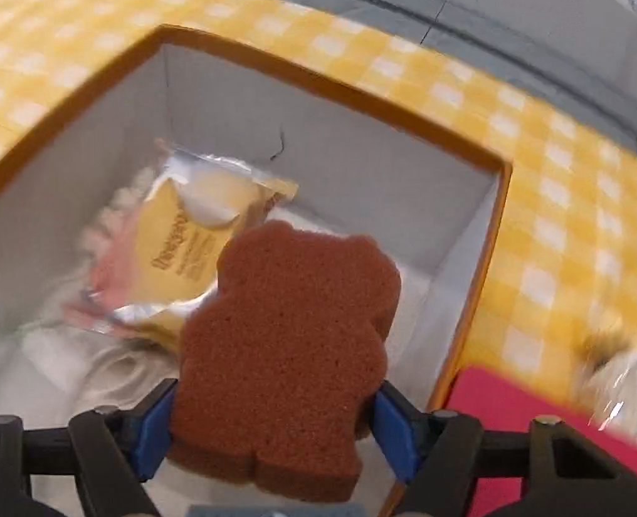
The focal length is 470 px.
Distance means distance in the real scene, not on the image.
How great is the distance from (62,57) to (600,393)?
1.612ft

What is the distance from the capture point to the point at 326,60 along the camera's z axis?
385 millimetres

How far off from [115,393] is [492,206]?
19.9cm

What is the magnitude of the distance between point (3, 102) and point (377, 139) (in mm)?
317

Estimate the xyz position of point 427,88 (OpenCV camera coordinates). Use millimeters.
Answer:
(97, -149, 386)

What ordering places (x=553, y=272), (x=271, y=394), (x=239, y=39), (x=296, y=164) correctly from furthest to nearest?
1. (x=239, y=39)
2. (x=553, y=272)
3. (x=296, y=164)
4. (x=271, y=394)

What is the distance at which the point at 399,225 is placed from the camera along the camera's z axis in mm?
261

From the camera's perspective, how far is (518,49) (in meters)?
1.224

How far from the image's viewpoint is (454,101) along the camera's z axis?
0.382 m

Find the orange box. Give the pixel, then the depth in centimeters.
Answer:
[15, 157], 17.0 centimeters

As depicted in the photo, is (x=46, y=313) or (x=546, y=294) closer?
(x=46, y=313)

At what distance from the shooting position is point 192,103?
258 millimetres

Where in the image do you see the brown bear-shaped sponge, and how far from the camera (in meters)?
(284, 352), 0.114 meters

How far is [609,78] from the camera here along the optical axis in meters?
1.238

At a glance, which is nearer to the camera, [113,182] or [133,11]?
[113,182]

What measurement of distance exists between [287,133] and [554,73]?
4.249 feet

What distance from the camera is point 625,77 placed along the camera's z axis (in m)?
1.201

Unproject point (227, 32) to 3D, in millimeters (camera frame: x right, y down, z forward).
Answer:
(-79, -209, 391)

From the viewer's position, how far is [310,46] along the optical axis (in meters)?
0.394
